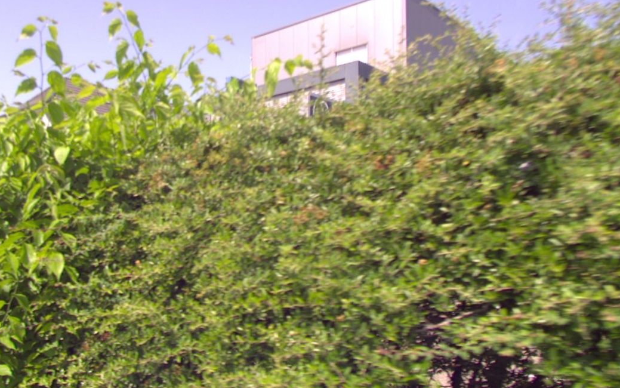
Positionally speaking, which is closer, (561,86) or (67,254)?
(561,86)

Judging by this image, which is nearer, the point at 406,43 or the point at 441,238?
the point at 441,238

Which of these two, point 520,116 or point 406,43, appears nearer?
point 520,116

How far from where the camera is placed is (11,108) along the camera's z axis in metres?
2.36

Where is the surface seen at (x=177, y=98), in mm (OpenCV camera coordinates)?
(-675, -470, 2984)

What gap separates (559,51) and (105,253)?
165 cm

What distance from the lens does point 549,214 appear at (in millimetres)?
1449

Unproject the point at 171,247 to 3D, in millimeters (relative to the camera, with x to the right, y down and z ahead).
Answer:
(-525, 196, 2189)

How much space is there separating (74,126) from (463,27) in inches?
1413

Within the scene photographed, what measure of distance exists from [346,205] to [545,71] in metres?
0.64

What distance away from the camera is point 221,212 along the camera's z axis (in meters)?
2.45

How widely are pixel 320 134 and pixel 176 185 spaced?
3.91ft

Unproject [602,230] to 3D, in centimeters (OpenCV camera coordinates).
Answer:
(61, 8, 138)

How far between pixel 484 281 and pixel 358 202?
1.45ft

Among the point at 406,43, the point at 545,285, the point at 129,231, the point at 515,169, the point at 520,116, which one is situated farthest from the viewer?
the point at 406,43

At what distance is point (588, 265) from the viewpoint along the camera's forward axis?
53.6 inches

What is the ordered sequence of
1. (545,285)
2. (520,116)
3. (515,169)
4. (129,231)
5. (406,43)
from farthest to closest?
(406,43)
(129,231)
(520,116)
(515,169)
(545,285)

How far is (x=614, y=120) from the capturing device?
1524mm

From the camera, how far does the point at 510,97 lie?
1.81 metres

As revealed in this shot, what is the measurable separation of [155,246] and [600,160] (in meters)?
1.45

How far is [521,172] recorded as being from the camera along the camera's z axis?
1.51 m

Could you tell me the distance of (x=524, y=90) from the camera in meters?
1.73

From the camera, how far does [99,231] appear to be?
224cm
